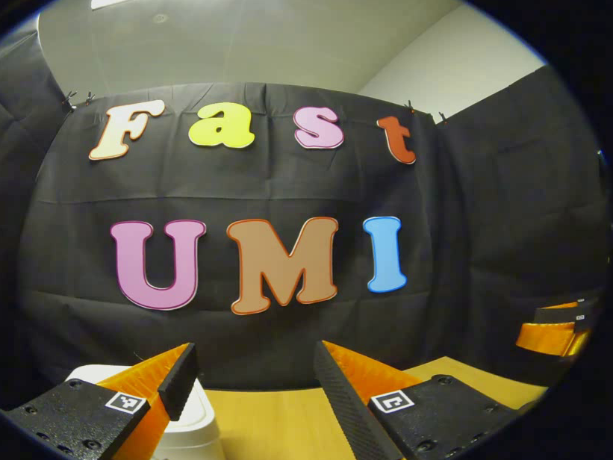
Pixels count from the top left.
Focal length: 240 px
Operator: What's the z-distance of the spot at pixel (295, 252) from the camera? (in millimetres)
Robot: 679 millimeters
Operator: What's the z-distance of the spot at pixel (368, 260) from the camera? (in millimetres)
Robot: 745 millimeters
Operator: What's the z-distance of the spot at pixel (303, 359) from the camera? (in millimetres)
Robot: 653 millimeters
Operator: What's the z-distance of the spot at pixel (446, 333) from the camera? (in millimetres)
Robot: 744 millimeters
Operator: What's the z-distance of the spot at pixel (234, 359) from the camera? (in millimetres)
Robot: 591 millimeters
Operator: What's the z-distance of the spot at pixel (196, 277) from the camera? (in millimetres)
Robot: 597 millimeters
